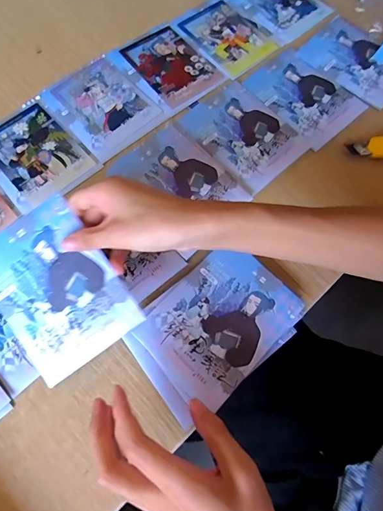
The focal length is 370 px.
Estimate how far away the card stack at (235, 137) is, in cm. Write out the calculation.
Endpoints: (205, 98), (283, 171)
True size ≈ 13.7 cm
Size in the image = √((283 − 205)² + (171 − 98)²) = 107 px
Depth = focal length × true size / size in the image = 370 × 13.7 / 107 = 47.4 cm
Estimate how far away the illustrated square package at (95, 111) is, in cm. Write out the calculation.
Endpoints: (72, 74), (136, 141)
True size ≈ 12.3 cm
Size in the image = √((136 − 72)² + (141 − 74)²) = 93 px
Depth = focal length × true size / size in the image = 370 × 12.3 / 93 = 48.9 cm
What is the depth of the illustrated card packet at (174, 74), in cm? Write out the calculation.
Endpoints: (108, 55), (226, 78)
True size ≈ 16.7 cm
Size in the image = √((226 − 108)² + (78 − 55)²) = 120 px
Depth = focal length × true size / size in the image = 370 × 16.7 / 120 = 51.5 cm
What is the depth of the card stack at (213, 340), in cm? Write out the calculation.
Endpoints: (155, 388), (272, 273)
True size ≈ 16.7 cm
Size in the image = √((272 − 155)² + (388 − 273)²) = 164 px
Depth = focal length × true size / size in the image = 370 × 16.7 / 164 = 37.7 cm
